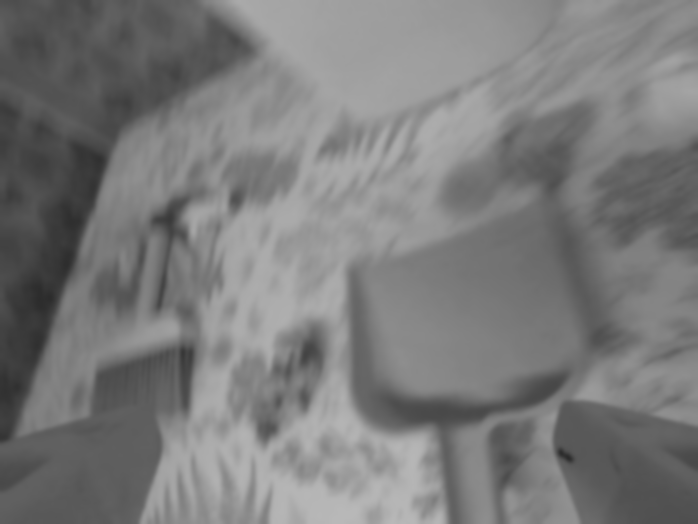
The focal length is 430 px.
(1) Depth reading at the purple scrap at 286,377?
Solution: 29.5 cm
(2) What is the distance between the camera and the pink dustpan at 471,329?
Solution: 25.9 cm
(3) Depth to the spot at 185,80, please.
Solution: 66.4 cm
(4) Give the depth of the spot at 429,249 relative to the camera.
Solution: 29.6 cm
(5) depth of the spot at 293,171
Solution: 41.5 cm
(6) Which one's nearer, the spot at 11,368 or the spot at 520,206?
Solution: The spot at 520,206
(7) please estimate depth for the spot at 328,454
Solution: 28.6 cm
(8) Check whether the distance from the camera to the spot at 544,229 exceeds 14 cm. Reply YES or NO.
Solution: YES
